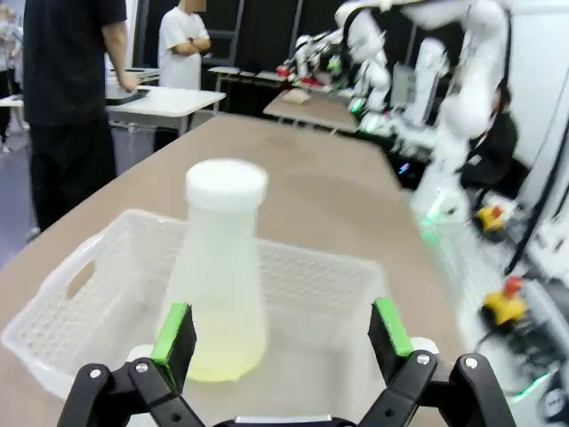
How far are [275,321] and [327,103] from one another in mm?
2505

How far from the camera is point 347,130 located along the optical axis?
79.82 inches

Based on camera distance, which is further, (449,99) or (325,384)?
(449,99)

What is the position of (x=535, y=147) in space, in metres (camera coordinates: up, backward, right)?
(0.701, -2.380, 2.448)

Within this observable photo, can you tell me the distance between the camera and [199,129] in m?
0.928

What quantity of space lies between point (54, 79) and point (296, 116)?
4.633 ft

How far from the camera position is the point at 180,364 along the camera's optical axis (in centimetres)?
11.3

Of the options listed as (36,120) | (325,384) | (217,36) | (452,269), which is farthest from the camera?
(217,36)

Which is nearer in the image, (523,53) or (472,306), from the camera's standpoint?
(472,306)

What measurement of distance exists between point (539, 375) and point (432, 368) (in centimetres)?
61.8

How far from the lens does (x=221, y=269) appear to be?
21.1 centimetres

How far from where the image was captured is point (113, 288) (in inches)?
12.07

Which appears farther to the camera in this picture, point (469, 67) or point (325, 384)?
point (469, 67)

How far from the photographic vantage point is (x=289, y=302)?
34.6 cm

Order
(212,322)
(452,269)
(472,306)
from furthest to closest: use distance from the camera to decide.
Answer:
(452,269)
(472,306)
(212,322)

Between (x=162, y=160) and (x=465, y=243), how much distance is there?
87.8 cm

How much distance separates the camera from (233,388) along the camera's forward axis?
256 millimetres

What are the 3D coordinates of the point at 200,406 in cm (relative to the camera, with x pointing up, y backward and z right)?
(-15.7, -23.3, -6.9)

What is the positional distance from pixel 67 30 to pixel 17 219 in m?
1.794

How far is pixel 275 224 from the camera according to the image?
0.513 meters

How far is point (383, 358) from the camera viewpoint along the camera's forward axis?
11.5cm

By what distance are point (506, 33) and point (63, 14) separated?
1.321 m

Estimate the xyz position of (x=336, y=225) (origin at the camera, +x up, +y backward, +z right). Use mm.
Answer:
(-10, -547, 91)
